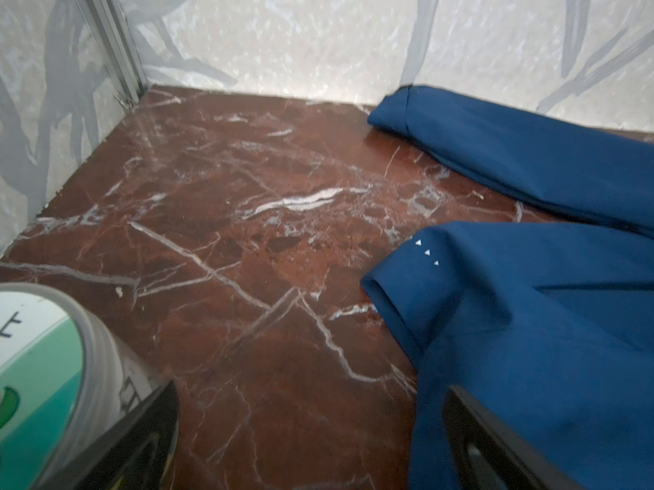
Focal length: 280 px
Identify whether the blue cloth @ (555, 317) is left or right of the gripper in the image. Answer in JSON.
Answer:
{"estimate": "right"}
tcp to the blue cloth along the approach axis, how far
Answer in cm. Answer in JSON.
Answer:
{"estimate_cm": 4.9}
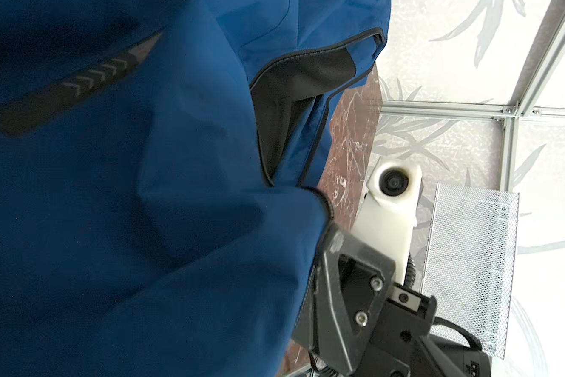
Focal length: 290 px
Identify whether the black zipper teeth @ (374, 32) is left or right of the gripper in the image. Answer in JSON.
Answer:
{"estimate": "right"}
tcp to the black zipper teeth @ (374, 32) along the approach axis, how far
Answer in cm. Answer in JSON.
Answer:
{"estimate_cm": 39.3}
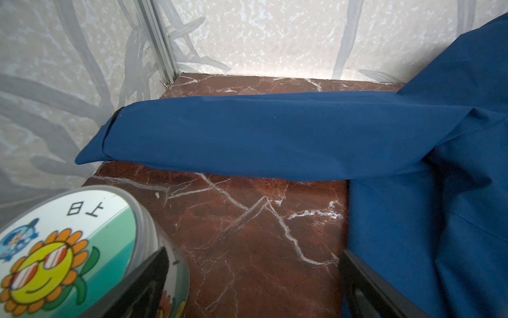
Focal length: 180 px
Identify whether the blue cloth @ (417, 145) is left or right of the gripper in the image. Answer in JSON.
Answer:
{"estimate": "right"}
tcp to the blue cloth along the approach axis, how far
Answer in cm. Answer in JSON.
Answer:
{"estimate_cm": 10.5}
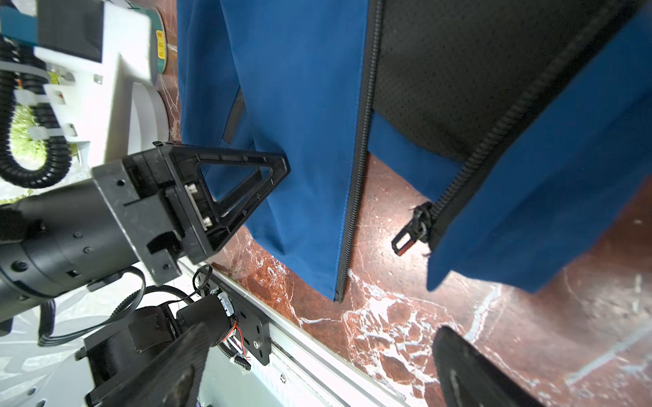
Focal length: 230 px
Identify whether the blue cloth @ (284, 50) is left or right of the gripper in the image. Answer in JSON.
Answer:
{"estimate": "left"}
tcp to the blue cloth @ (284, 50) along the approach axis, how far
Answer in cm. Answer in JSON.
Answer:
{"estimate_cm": 11.2}
